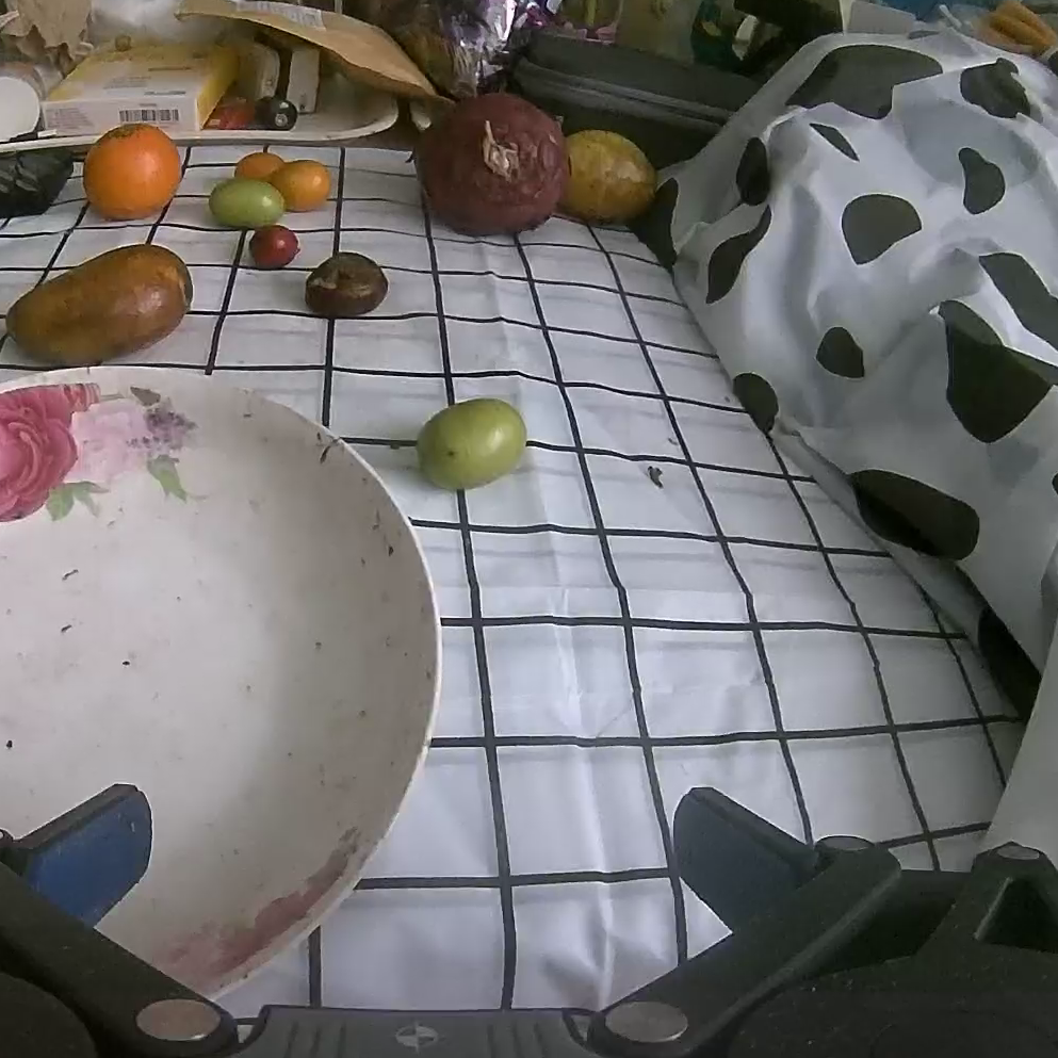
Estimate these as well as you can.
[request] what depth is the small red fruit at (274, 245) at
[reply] 333 mm
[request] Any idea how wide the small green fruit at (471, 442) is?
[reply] 37 mm
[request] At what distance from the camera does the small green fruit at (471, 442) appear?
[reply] 253 mm
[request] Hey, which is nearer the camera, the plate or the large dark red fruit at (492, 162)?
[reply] the plate
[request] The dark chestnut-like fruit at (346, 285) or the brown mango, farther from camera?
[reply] the dark chestnut-like fruit
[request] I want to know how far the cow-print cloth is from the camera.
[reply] 279 mm
